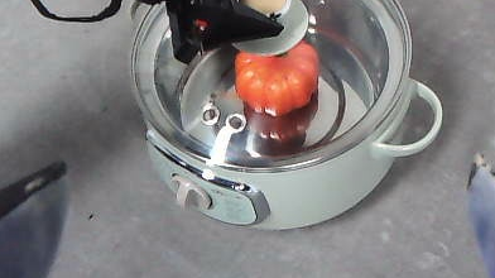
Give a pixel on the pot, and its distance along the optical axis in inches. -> (293,204), 18.2in
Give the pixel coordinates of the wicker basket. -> The camera can't see the wicker basket from here.
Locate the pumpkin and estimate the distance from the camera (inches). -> (277,78), 19.8in
